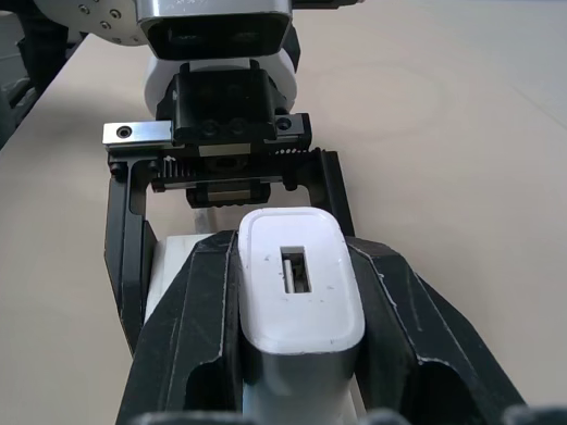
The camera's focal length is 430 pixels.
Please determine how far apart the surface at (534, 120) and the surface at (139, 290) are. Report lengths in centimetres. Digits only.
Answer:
31.7
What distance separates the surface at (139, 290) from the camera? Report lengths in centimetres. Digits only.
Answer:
11.9
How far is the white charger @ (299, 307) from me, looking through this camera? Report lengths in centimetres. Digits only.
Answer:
7.5
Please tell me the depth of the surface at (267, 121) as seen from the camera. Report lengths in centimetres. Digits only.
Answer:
14.2
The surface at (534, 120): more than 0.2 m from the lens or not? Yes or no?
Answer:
yes
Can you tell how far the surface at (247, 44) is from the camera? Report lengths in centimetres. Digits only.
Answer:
12.7
